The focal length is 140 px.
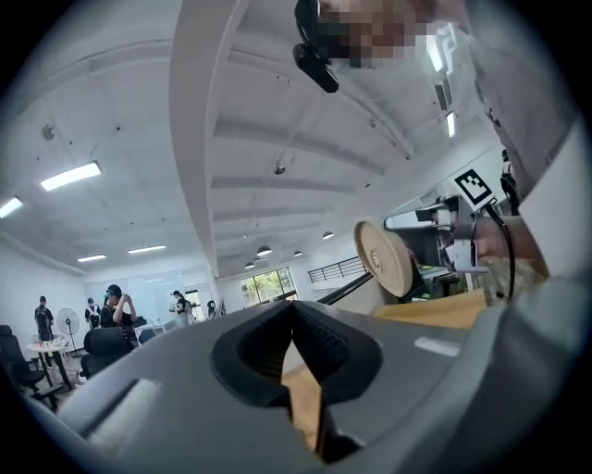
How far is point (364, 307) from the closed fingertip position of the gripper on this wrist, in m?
1.17

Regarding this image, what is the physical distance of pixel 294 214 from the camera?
576.5 centimetres

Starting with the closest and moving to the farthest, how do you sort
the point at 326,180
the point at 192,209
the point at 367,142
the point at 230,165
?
the point at 192,209, the point at 230,165, the point at 367,142, the point at 326,180

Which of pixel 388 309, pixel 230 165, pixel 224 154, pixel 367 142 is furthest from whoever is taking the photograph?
pixel 367 142

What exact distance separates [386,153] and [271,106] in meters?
4.02

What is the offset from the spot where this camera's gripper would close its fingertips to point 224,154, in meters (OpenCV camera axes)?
(-1.408, -1.713, 2.325)

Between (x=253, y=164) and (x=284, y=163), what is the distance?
792mm

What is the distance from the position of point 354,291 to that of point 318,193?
476.5cm

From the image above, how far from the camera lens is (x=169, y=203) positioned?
285.0 cm

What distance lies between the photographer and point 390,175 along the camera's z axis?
4.71 meters

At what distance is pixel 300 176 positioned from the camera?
4096 mm

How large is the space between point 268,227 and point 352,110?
5.04 meters

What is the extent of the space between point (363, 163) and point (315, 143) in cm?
216.9

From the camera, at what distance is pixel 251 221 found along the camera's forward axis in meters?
5.11

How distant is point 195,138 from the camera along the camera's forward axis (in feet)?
2.14

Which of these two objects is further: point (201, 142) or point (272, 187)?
point (272, 187)

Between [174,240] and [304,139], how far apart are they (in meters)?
5.29

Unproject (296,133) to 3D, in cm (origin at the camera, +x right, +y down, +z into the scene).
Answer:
(6.4, -209.6, 249.7)

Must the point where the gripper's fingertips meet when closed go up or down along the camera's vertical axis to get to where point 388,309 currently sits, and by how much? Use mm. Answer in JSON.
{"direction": "down", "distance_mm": 516}

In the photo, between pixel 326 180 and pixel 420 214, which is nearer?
pixel 420 214

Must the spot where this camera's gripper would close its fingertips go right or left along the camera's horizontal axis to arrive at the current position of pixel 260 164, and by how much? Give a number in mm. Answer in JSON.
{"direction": "left", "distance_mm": 791}

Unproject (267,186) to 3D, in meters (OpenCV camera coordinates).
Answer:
(-0.710, -1.370, 3.730)

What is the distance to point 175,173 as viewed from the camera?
7.271 feet

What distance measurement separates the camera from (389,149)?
11.739ft

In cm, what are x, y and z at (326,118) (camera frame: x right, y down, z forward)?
(65.2, -234.9, 226.2)

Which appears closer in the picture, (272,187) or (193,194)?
(193,194)

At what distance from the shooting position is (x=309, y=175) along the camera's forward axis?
4191 mm
